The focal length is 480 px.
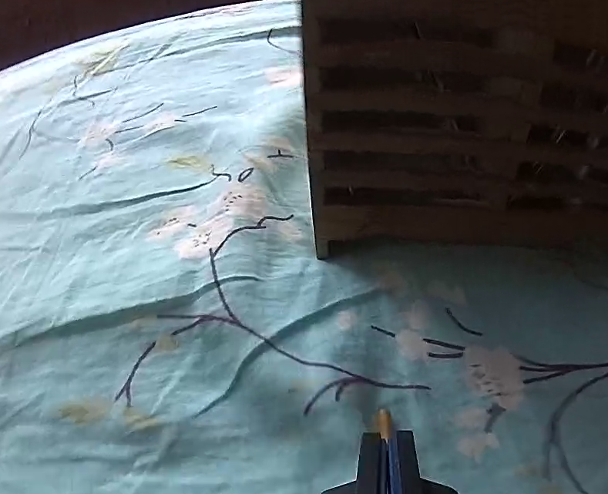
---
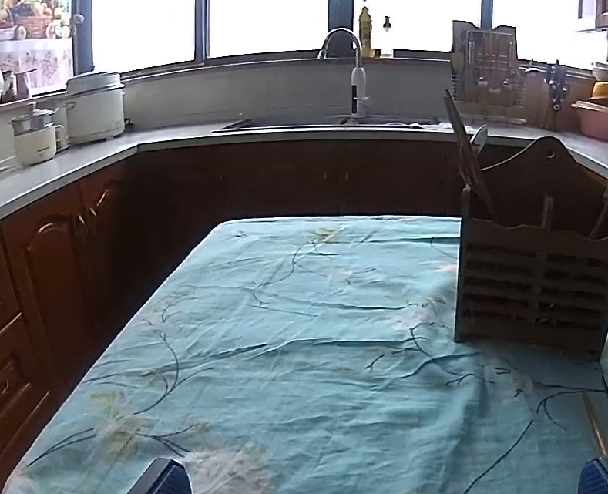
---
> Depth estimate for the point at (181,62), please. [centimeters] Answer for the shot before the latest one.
around 32.0 centimetres
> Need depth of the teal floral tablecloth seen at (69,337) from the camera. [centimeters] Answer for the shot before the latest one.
around 15.9 centimetres
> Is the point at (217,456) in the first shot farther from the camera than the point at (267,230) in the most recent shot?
nope
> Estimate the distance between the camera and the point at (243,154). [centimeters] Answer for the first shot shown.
around 22.7 centimetres
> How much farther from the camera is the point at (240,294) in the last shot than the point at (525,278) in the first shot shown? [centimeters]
37.8 centimetres
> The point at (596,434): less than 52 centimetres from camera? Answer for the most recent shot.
yep
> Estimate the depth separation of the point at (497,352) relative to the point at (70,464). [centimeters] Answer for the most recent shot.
around 9.5 centimetres
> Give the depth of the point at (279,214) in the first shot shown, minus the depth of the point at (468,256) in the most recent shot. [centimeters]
-19.9 centimetres
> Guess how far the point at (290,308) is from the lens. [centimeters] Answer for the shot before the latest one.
around 16.1 centimetres
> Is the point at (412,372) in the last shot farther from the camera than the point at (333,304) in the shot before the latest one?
yep
